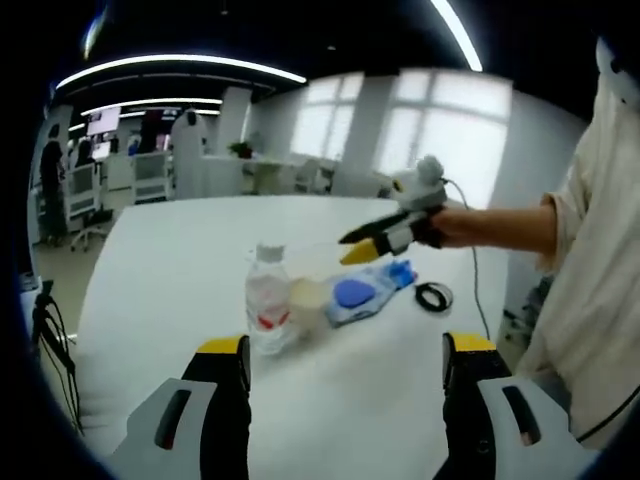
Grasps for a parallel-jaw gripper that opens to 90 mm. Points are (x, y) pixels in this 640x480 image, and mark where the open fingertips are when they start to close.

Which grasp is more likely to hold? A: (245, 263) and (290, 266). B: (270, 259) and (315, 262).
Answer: A

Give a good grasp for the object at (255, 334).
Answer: [[243, 265], [292, 268]]

